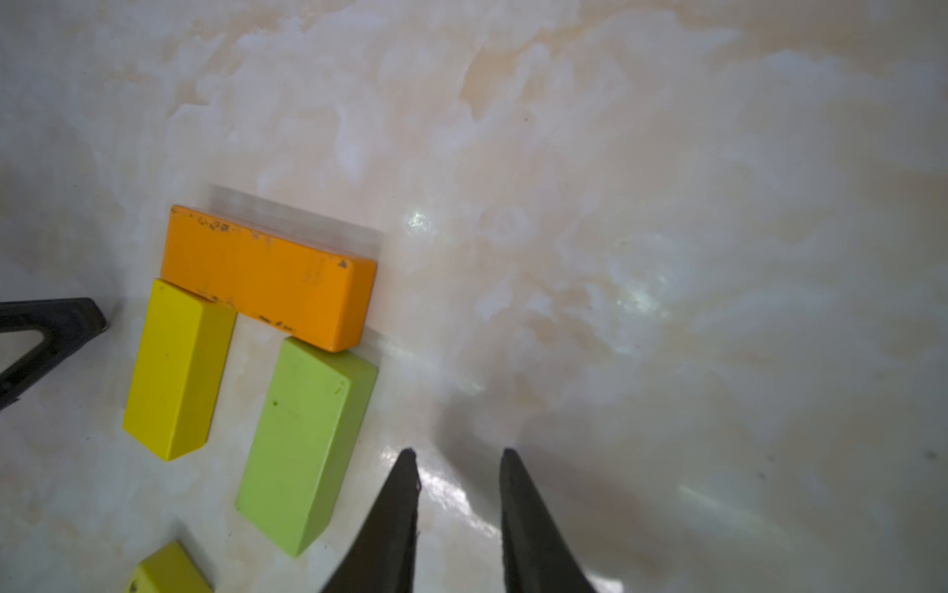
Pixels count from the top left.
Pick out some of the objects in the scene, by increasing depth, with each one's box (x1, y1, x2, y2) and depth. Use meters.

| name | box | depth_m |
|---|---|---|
| green block | [236, 338, 377, 557] | 0.105 |
| orange block | [161, 206, 376, 352] | 0.107 |
| yellow block | [123, 280, 236, 461] | 0.125 |

